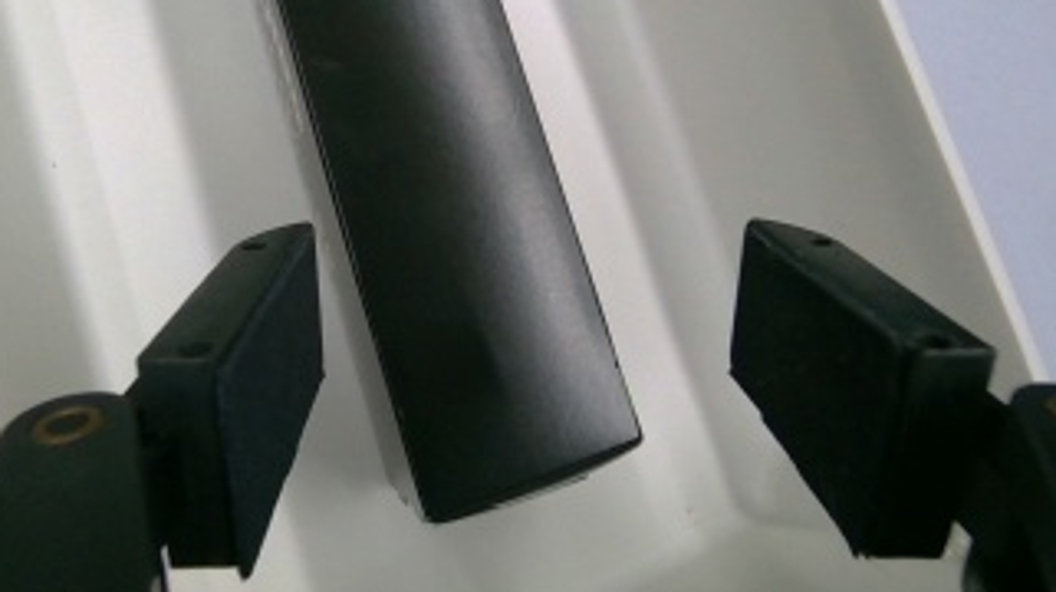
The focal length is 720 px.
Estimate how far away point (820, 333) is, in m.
0.081
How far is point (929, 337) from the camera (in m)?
0.069
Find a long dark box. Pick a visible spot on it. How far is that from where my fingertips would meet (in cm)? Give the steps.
Where the fingertips would meet: at (525, 261), depth ≈ 11.2 cm
Long dark box: at (501, 373), depth ≈ 14.4 cm
Ahead = object depth − fingertip depth = 14.4 − 11.2 = 3.2 cm
Right of the fingertips ≈ -0.2 cm
Down from the fingertips ≈ 2.4 cm
Distance = √(ahead² + right² + down²) = √(3.2² + (-0.2)² + 2.4²) = 4.0 cm
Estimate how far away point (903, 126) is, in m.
0.165
